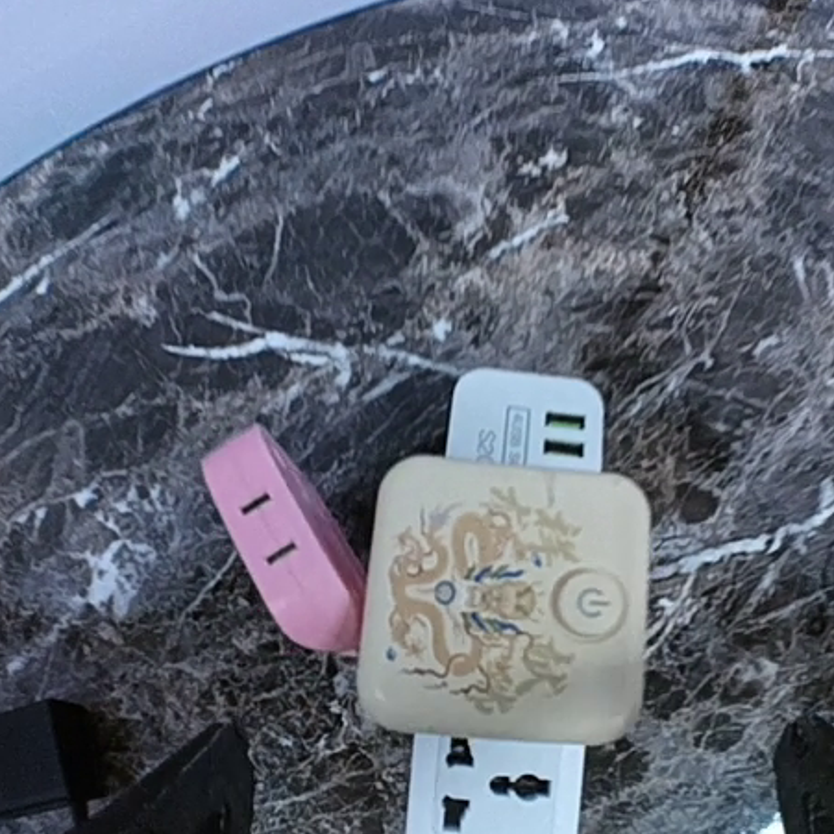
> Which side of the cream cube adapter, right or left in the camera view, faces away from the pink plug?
right
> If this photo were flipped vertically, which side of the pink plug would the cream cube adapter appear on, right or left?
right
